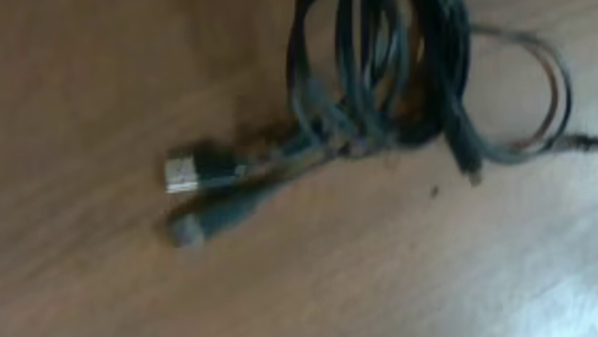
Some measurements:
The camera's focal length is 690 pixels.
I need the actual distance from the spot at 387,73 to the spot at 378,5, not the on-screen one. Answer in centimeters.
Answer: Just about 4.2 cm.
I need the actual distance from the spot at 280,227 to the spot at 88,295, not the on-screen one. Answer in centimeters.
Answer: Just about 8.5 cm.
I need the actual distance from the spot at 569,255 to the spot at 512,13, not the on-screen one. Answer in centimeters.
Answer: Just about 13.9 cm.
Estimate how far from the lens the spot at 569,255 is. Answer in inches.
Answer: That's 14.5 in.
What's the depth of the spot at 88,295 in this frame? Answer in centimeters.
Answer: Roughly 30.9 cm.
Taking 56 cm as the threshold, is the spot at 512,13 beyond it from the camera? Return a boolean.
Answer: False
